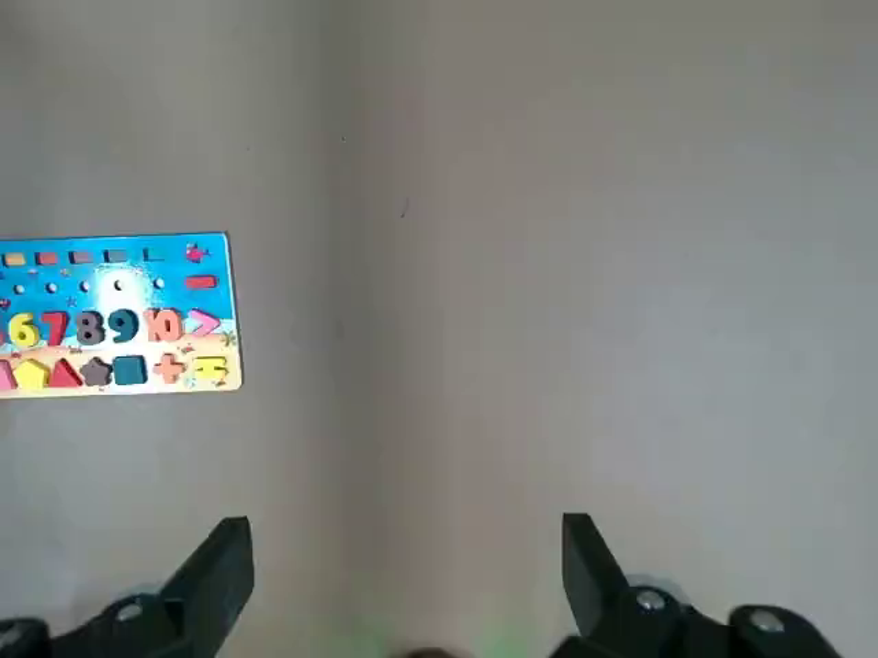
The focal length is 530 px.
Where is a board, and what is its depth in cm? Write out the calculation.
Position in the image: (124, 314)
Edges: (116, 237), (121, 393)
Apparent span = √((121 − 116)² + (393 − 237)²) = 156 px
True span ≈ 17.9 cm
Depth = focal length × true span / apparent span = 530 × 17.9 / 156 = 60.8 cm
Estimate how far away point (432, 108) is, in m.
0.56
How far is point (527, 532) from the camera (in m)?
0.65
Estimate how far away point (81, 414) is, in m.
0.62
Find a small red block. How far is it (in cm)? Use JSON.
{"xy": [194, 281], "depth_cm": 59.1}
